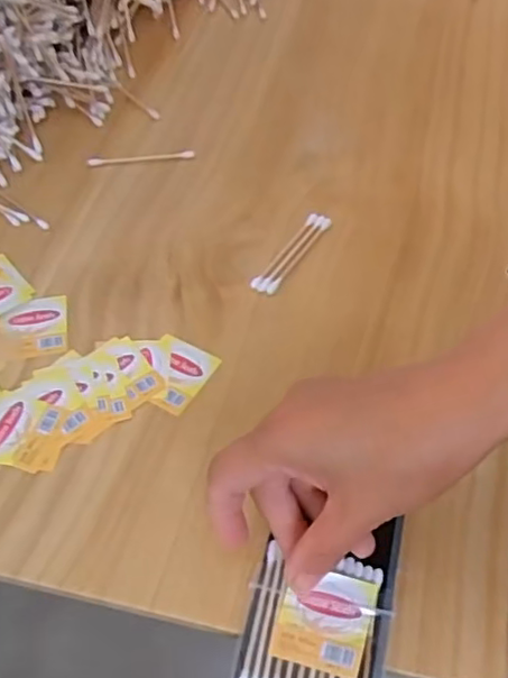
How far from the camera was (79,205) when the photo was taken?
0.482 m

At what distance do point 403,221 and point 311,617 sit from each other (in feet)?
0.871

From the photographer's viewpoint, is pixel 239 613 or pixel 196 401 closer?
pixel 239 613

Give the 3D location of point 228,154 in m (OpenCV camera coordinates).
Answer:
(-0.017, -0.127, 0.506)

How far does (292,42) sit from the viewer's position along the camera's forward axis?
0.592 metres

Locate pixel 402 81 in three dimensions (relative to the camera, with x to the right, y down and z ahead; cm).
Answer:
(11.3, -19.3, 55.1)

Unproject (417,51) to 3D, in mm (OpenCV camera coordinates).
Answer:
(130, -224, 576)

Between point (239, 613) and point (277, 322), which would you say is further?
point (277, 322)

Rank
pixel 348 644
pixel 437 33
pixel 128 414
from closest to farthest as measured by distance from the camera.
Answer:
1. pixel 348 644
2. pixel 128 414
3. pixel 437 33

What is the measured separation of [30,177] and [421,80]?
0.978ft

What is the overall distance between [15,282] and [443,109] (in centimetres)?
32.5

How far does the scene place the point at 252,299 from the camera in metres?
0.417

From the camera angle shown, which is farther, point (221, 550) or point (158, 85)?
point (158, 85)

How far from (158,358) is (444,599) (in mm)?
199

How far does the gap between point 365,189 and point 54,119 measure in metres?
0.237

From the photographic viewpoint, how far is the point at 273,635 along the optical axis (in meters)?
0.287

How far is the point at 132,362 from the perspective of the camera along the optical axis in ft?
1.282

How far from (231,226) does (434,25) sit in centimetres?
28.4

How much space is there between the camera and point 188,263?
17.25 inches

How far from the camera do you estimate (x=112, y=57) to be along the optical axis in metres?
0.579

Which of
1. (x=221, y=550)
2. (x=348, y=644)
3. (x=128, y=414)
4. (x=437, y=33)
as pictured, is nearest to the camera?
(x=348, y=644)

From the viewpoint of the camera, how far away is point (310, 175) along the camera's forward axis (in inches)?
19.33

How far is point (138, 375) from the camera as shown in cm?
38.5
